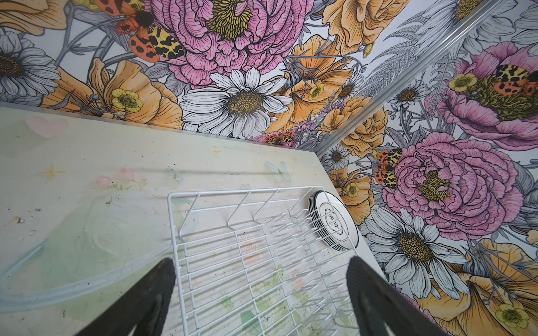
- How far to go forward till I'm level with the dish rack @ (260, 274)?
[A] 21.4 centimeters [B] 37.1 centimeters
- A
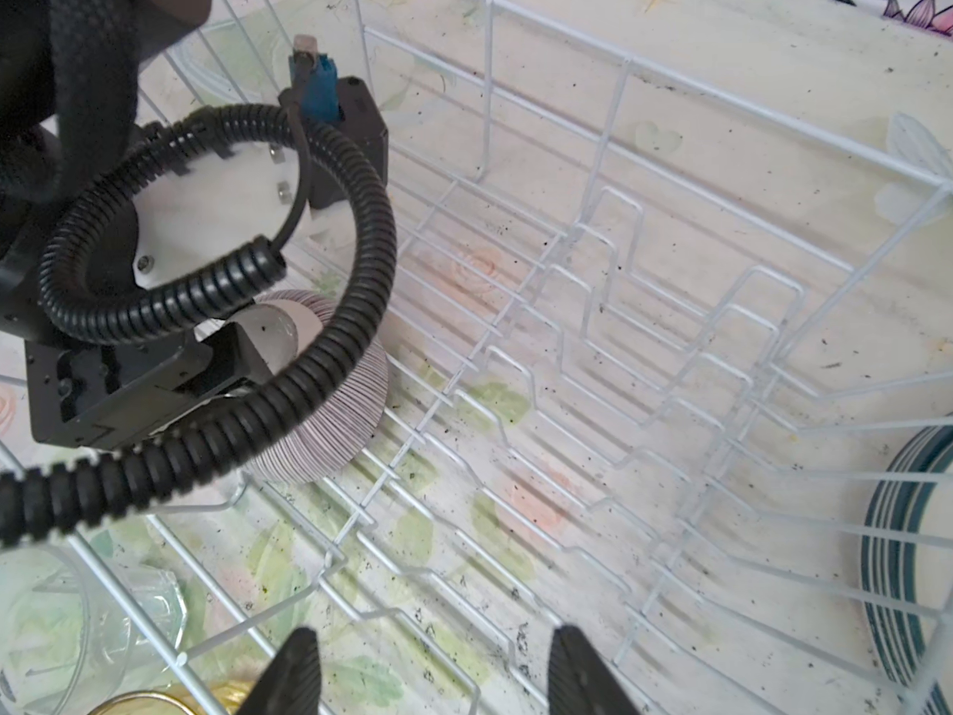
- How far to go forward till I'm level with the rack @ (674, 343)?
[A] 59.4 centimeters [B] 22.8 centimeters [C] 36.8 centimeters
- B
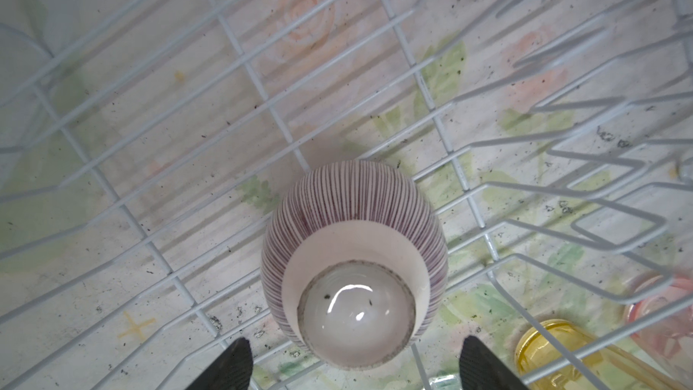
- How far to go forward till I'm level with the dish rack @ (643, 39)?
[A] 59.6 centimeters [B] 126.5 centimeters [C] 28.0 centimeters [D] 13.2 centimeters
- D
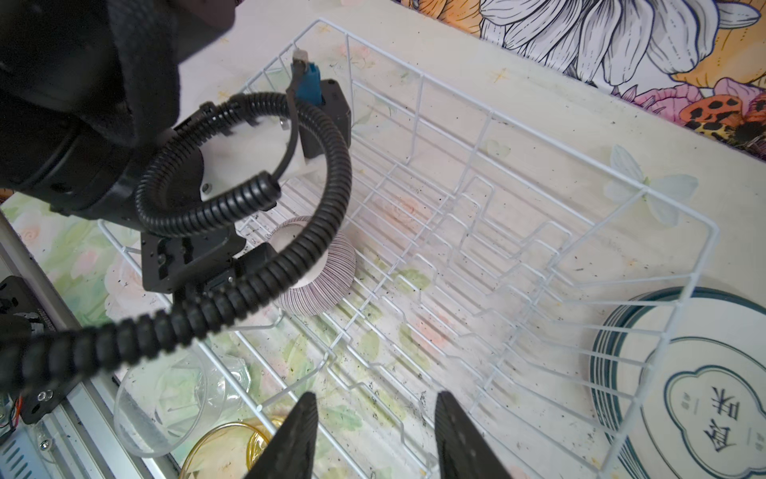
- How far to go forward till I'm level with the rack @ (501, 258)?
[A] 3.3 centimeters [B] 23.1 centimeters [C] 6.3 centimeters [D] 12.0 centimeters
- B
